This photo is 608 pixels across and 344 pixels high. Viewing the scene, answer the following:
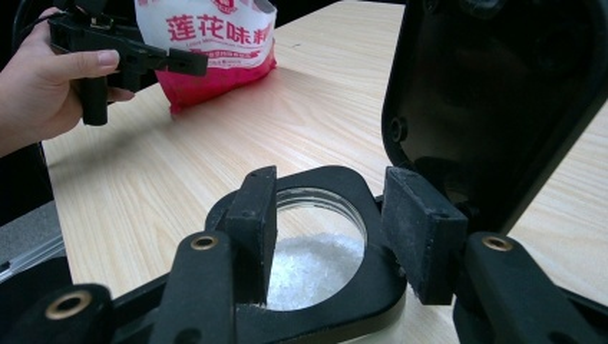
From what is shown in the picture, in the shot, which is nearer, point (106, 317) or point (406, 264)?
point (106, 317)

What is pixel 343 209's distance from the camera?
0.14 meters

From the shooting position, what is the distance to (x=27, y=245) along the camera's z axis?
1.20 meters

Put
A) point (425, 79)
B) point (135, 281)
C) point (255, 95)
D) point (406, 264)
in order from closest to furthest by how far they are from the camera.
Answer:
1. point (406, 264)
2. point (425, 79)
3. point (135, 281)
4. point (255, 95)

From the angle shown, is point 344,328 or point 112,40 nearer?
point 344,328

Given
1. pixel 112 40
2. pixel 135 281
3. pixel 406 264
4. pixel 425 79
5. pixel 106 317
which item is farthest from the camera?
pixel 112 40

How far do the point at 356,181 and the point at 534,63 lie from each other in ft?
0.27

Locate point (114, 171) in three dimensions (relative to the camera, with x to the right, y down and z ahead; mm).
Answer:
(-199, -2, 327)

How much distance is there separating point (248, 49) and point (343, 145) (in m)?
0.17

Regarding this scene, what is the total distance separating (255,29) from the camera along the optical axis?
0.34m

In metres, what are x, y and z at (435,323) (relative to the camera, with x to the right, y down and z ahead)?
(0.071, 0.080, 0.165)

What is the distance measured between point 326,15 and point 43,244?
4.397 feet

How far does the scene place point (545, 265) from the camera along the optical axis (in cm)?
17.6

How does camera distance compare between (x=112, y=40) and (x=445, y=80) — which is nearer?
(x=445, y=80)

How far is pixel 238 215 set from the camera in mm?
73

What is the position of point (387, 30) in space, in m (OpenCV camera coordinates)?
(0.129, -0.215, 0.470)

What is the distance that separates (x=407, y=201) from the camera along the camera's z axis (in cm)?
8.0

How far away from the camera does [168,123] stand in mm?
380

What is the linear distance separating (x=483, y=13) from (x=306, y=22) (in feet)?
1.81

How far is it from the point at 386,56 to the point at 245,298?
1.305ft

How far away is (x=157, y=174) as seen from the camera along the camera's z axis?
0.31 m

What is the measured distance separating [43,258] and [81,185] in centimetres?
113.9

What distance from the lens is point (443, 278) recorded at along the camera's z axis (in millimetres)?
73
